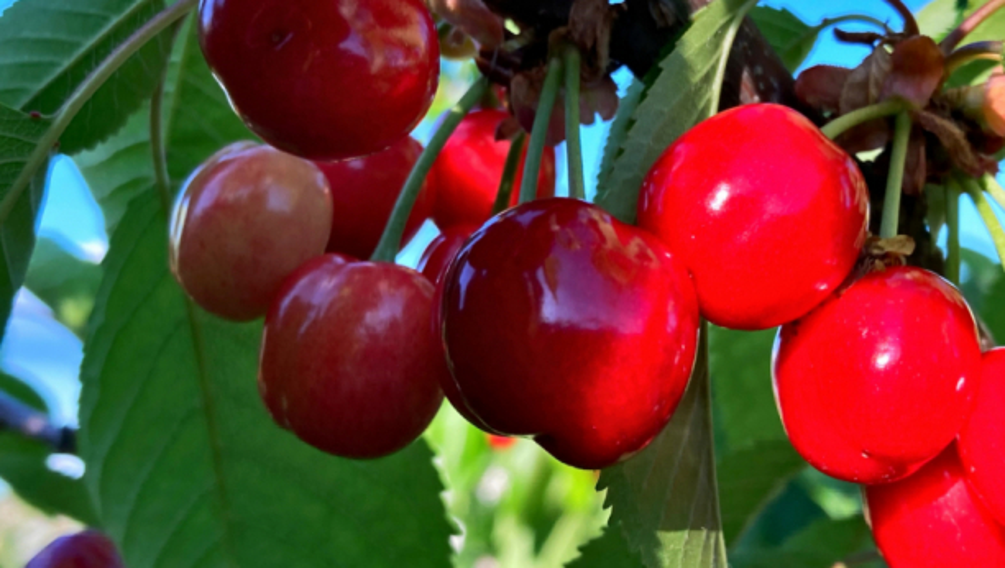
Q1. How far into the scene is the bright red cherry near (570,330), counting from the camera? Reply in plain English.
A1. The distance from the camera to the bright red cherry near (570,330) is 142 millimeters.

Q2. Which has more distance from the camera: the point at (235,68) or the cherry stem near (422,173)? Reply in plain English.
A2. Checking the cherry stem near (422,173) against the point at (235,68), the farther from the camera turns out to be the cherry stem near (422,173).

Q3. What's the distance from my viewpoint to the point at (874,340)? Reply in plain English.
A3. The point at (874,340) lies at roughly 152 millimeters from the camera.

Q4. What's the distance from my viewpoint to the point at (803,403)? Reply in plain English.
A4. Measured from the camera, the point at (803,403) is 156 millimeters away.

